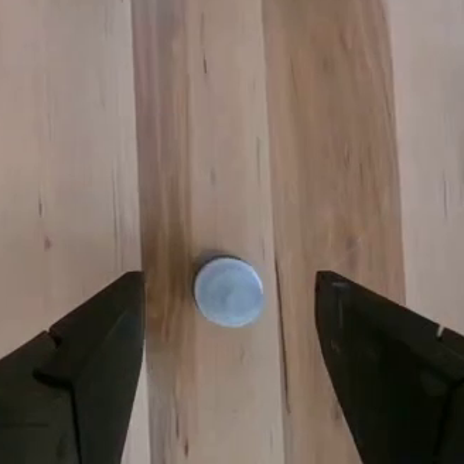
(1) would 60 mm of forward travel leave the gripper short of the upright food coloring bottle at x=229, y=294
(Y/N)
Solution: N
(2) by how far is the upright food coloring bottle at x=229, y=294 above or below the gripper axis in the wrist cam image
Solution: 21 mm down in the wrist view.
